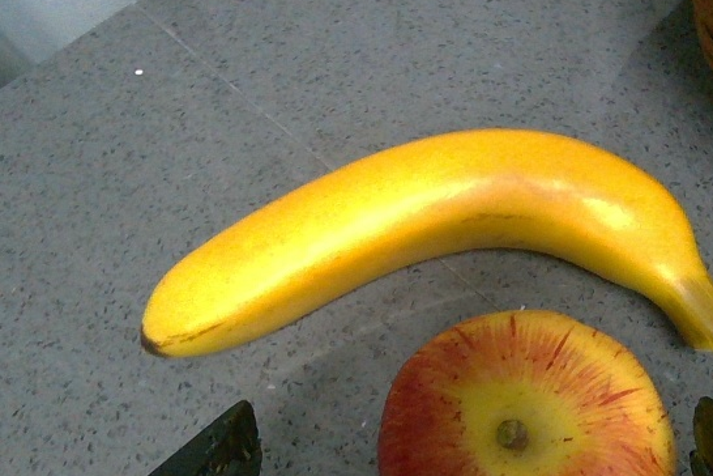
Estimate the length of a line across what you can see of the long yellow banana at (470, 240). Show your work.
Real span ≈ 15.4 cm
Opposite edges: (205, 243), (694, 239)
Apparent span = √((694 − 205)² + (243 − 239)²) = 489 px
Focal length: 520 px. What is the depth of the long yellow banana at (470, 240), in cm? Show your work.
Distance = focal length × real span / apparent span = 520 × 15.4 / 489 = 16.4 cm
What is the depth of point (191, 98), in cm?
24.8
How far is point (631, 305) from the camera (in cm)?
18.2
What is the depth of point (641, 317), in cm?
18.0
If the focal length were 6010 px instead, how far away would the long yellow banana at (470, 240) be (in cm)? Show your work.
Distance = focal length × real span / apparent span = 6010 × 15.4 / 489 = 189.3 cm
